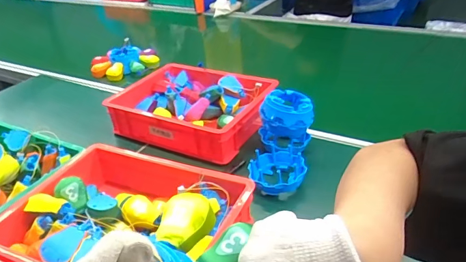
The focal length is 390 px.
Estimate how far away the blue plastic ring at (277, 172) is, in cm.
72.3
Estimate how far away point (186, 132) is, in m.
0.894
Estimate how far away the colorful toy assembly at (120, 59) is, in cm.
132.4
